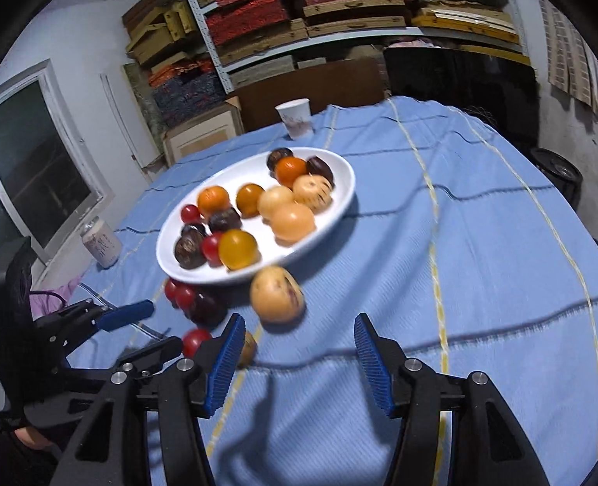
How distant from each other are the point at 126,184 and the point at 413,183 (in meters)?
1.62

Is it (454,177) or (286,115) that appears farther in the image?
(286,115)

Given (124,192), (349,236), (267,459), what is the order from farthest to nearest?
(124,192), (349,236), (267,459)

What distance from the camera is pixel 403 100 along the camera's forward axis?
0.52m

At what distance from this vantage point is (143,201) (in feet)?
1.70

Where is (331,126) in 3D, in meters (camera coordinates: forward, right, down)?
(0.506, 0.075, -0.271)

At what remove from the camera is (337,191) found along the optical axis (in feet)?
0.88

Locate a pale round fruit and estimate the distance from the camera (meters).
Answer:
(276, 300), 0.161 meters

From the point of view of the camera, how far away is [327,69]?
104.8cm

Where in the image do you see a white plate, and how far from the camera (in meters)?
(338, 176), 0.280 meters

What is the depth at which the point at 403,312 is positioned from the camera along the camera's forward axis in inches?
6.22

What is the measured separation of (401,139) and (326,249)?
28.7 cm

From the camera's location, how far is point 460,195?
0.739 feet

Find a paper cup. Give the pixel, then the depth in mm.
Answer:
(295, 117), 461 mm

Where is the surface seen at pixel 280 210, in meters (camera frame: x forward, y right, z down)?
(0.233, -0.018, -0.032)

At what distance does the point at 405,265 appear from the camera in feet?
0.57

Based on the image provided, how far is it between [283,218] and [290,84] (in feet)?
4.14

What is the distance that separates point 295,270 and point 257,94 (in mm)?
1354

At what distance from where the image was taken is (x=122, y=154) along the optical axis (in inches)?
45.99

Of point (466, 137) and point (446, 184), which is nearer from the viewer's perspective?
point (446, 184)
